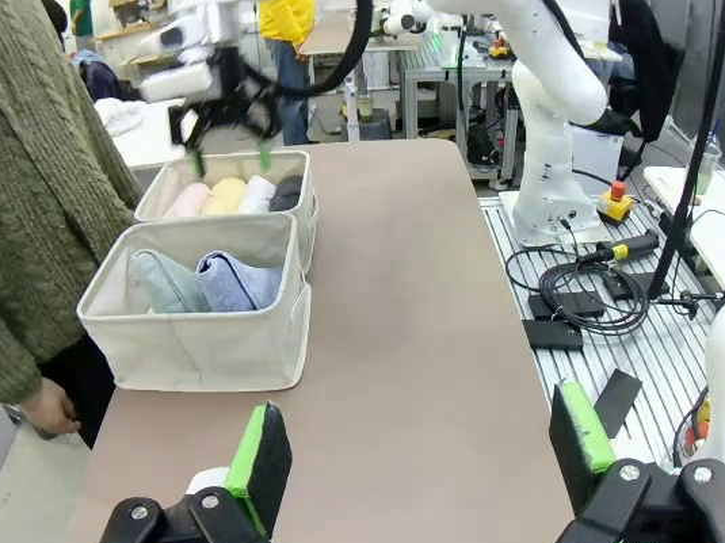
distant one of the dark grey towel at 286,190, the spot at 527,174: spot at 527,174
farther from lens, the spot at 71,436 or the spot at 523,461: spot at 71,436
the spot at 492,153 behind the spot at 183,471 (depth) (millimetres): 2375
